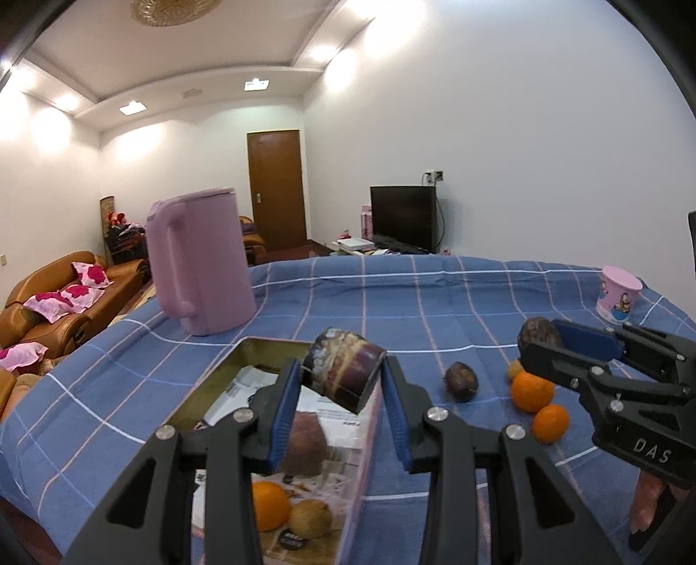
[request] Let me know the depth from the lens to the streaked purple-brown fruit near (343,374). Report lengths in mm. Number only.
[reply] 108
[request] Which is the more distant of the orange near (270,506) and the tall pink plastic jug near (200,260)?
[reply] tall pink plastic jug
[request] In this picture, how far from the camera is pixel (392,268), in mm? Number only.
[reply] 452
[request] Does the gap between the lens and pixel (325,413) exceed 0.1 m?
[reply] Yes
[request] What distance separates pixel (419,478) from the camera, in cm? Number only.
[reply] 15.4
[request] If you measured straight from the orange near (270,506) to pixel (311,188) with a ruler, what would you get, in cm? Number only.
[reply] 438.4
